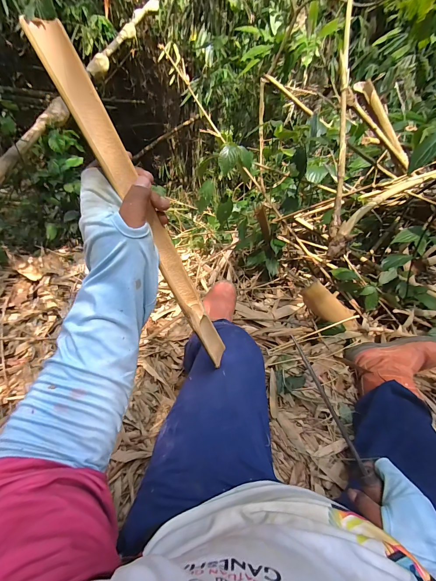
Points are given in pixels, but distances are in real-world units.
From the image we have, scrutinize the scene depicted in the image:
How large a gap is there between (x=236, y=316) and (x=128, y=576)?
2.910ft

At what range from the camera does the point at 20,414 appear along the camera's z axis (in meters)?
0.271

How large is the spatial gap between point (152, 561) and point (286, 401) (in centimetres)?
73.3

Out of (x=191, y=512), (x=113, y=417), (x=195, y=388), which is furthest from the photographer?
(x=195, y=388)

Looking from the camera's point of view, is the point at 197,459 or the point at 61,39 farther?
the point at 197,459

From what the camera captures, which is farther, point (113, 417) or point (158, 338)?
point (158, 338)

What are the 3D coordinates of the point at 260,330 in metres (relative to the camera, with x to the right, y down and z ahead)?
(0.147, 0.140, 1.011)

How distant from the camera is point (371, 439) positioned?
2.163ft

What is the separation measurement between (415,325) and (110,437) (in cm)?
101.7

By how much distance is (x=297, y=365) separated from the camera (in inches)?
36.50

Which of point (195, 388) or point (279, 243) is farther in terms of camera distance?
point (279, 243)

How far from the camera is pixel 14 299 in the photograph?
4.375 feet

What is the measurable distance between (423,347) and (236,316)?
574mm

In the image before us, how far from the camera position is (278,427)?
784 mm

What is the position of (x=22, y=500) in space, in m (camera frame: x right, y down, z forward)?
(-0.144, 0.155, 0.215)

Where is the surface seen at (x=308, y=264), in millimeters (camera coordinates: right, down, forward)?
(360, -102, 1160)

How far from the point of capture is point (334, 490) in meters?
0.667

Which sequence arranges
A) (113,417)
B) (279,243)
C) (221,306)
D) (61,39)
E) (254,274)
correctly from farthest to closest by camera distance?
(254,274), (279,243), (221,306), (113,417), (61,39)

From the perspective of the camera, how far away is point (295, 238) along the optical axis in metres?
1.040

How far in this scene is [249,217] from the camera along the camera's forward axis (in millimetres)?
1013

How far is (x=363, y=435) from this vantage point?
0.680 metres

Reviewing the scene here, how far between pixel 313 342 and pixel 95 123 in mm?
909

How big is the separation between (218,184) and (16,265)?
1132 millimetres
